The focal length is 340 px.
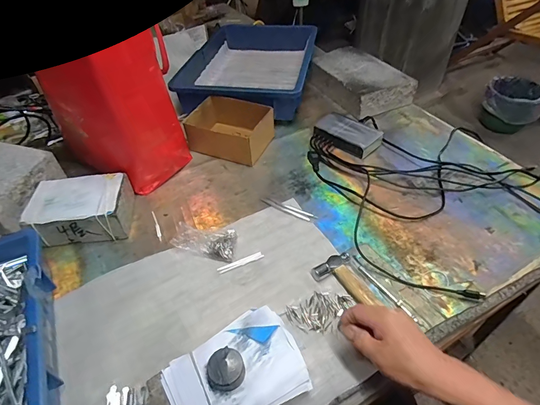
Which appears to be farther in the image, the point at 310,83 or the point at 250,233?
the point at 310,83

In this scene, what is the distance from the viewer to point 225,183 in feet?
2.096

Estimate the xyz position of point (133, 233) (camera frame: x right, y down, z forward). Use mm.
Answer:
(-226, 51, 569)

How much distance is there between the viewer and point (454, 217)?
561mm

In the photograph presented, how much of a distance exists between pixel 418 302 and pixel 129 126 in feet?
1.628

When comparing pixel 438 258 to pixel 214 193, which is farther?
pixel 214 193

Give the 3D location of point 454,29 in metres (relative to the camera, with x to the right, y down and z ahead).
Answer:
(0.777, -0.729, 1.443)

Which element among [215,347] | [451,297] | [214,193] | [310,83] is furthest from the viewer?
[310,83]

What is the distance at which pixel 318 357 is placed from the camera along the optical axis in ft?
1.374

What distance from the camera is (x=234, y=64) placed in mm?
928

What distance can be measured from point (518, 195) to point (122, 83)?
2.129ft

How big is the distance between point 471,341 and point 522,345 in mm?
213

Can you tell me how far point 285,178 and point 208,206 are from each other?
15.2 cm

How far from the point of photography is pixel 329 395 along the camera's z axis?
383 millimetres

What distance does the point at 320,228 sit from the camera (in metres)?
0.557

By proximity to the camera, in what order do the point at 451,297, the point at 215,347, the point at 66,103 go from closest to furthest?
the point at 215,347, the point at 451,297, the point at 66,103

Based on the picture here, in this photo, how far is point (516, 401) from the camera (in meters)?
0.291

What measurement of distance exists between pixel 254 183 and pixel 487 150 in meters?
0.457

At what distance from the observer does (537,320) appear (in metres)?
0.967

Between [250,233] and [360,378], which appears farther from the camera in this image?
[250,233]

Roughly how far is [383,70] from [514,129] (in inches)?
42.27

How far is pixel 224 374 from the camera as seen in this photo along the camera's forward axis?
0.353 m

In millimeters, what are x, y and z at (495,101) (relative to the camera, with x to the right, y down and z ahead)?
(945, -423, 1435)
